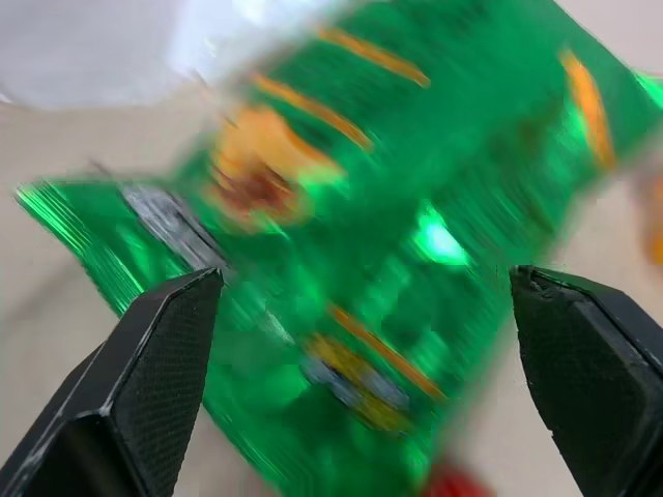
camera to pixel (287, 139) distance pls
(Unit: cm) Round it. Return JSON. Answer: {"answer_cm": 13}
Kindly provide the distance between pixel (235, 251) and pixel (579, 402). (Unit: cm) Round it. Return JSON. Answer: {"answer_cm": 9}
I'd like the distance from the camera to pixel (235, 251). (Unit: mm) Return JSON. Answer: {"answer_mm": 122}
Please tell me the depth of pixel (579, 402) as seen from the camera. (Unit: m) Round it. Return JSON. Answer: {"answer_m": 0.07}
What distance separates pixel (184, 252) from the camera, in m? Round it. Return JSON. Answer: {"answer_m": 0.12}
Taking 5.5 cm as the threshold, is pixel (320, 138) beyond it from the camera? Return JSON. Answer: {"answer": true}
